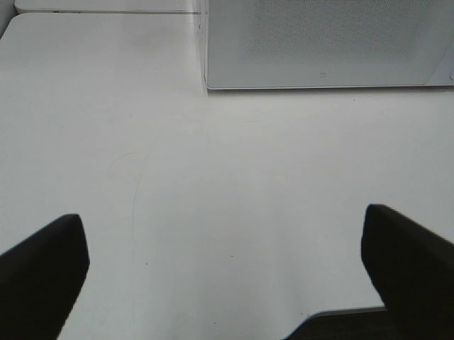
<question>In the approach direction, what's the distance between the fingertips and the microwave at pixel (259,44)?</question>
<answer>0.412 metres</answer>
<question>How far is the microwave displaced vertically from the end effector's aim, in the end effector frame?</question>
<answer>0.042 metres up</answer>
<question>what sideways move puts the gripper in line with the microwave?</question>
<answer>0.053 metres to the right</answer>
